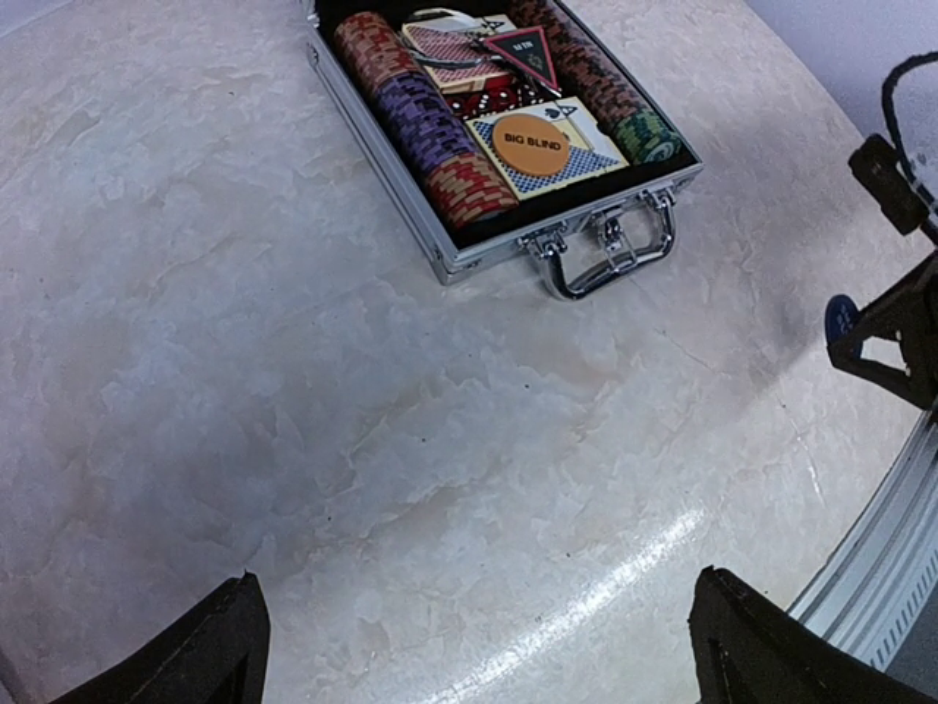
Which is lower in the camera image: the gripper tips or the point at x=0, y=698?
The point at x=0, y=698 is lower in the camera image.

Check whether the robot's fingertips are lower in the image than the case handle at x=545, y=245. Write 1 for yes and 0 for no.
1.

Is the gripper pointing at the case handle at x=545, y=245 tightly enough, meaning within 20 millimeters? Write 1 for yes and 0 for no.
0

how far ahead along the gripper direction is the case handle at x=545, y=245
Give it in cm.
Around 20.6 centimeters forward.

